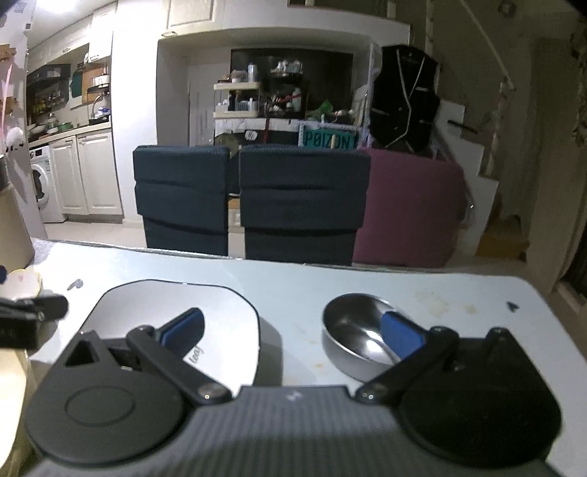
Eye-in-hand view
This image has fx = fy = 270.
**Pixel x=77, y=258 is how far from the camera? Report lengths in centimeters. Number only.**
37.6

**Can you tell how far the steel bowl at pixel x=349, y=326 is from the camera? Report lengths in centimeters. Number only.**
27.9

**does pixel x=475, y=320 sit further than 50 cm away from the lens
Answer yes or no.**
no

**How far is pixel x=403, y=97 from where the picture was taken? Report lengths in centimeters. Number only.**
140.2

